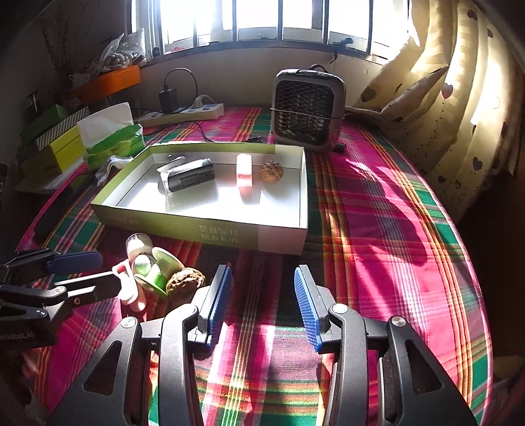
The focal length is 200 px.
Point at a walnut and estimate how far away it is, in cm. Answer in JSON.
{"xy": [272, 172], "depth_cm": 23.5}
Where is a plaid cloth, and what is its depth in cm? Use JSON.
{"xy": [387, 250], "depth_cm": 17.6}
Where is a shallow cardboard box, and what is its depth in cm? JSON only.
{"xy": [208, 222], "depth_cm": 15.9}
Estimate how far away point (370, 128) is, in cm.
45.2
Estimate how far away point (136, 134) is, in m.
0.319
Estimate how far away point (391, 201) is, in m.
0.232
